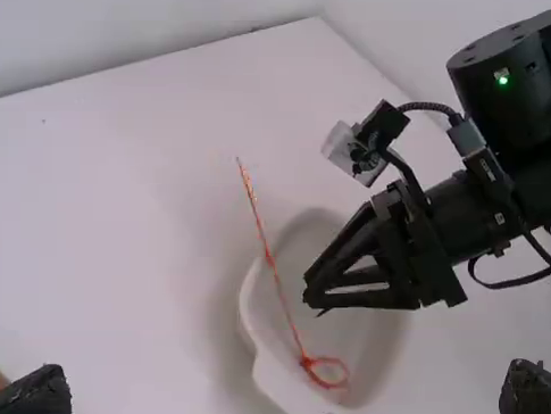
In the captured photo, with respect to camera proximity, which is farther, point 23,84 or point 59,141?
point 23,84

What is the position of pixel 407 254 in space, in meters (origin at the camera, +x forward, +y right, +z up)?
(0.278, 0.083, -0.030)

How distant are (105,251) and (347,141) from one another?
196 millimetres

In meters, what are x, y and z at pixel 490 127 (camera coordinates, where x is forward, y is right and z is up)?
(0.266, 0.130, 0.048)

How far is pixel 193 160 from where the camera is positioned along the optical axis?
450 mm

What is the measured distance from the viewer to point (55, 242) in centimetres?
31.8

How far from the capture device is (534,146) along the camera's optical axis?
0.854 ft

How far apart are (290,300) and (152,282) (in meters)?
0.124

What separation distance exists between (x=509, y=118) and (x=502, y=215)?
0.197 feet

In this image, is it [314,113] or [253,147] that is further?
[314,113]

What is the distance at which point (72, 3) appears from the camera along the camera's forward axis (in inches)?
15.51

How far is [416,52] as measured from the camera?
872mm

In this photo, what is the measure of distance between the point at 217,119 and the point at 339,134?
262 millimetres

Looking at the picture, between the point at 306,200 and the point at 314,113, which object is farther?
the point at 314,113

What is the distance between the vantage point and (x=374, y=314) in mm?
434

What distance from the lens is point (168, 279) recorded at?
0.347 m

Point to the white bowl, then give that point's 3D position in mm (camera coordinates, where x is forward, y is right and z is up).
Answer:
(253, 324), at (313, -15, -84)

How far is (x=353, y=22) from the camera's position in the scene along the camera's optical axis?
0.908 meters
